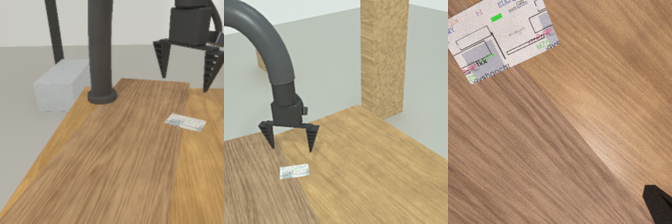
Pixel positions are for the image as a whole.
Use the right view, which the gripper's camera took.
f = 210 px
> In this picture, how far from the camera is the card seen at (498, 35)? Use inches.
approximately 6.7 inches
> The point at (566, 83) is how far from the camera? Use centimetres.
approximately 19.5 centimetres
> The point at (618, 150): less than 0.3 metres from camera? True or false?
true
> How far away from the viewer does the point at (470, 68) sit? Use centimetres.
approximately 17.9 centimetres
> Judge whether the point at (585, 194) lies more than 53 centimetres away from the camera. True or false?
false
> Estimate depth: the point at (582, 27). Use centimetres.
approximately 17.5 centimetres
